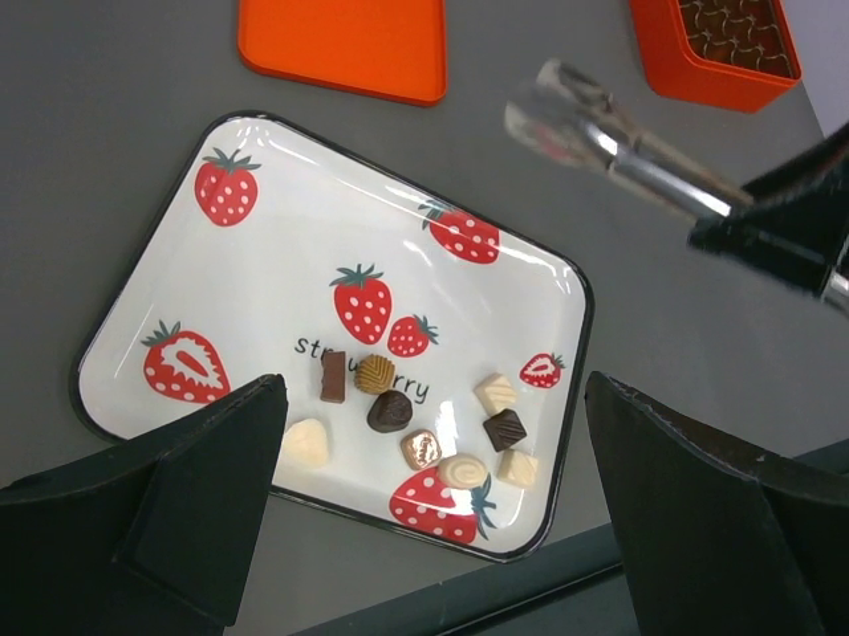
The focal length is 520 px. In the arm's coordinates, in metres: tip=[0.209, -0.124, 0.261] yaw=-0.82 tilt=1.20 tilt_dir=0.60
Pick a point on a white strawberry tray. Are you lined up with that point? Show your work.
White strawberry tray: at (280, 265)
Going straight down, the gripper lands at: (319, 441)
Error right in the picture ≈ -0.035 m
Error up in the picture ≈ 0.130 m
Picture right, in the arm's axes = (cos(yaw), sin(yaw)) = (cos(-0.82), sin(-0.82)) = (0.682, -0.731)
Picture up, in the arm's axes = (-sin(yaw), cos(yaw)) = (0.731, 0.682)
Move = error right × picture right + error up × picture up = -0.035 × (0.682, -0.731) + 0.130 × (0.731, 0.682) = (0.071, 0.114) m
New position = tip + move = (0.209, -0.124) + (0.071, 0.114) = (0.280, -0.010) m
Distance to move = √(0.071² + 0.114²) = 0.134 m
Lined up (within 0.02 m)? 0.134 ≥ 0.02, so no
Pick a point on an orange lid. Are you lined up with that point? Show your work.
Orange lid: at (346, 45)
Going straight down, the gripper lands at: (319, 441)
Error right in the picture ≈ 0.004 m
Error up in the picture ≈ 0.347 m
Picture right, in the arm's axes = (cos(yaw), sin(yaw)) = (cos(-0.82), sin(-0.82)) = (0.682, -0.731)
Picture up, in the arm's axes = (-sin(yaw), cos(yaw)) = (0.731, 0.682)
Move = error right × picture right + error up × picture up = 0.004 × (0.682, -0.731) + 0.347 × (0.731, 0.682) = (0.256, 0.234) m
New position = tip + move = (0.209, -0.124) + (0.256, 0.234) = (0.465, 0.110) m
Distance to move = √(0.256² + 0.234²) = 0.347 m
Lined up (within 0.02 m)? 0.347 ≥ 0.02, so no
